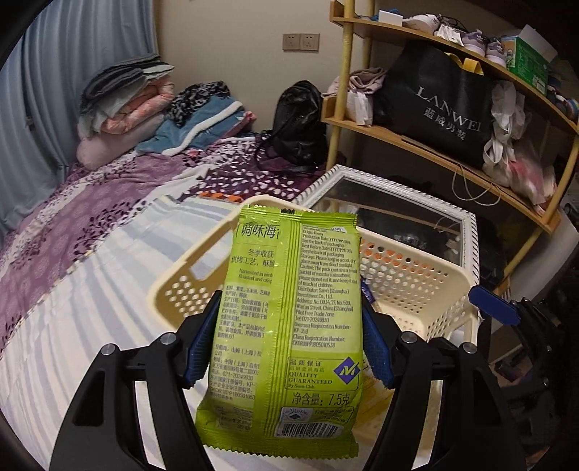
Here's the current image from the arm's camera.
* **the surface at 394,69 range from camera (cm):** 42
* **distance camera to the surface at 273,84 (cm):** 86
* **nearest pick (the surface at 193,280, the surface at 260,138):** surface at 193,280
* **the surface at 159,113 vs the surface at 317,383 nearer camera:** surface at 317,383
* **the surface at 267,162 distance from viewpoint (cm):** 78
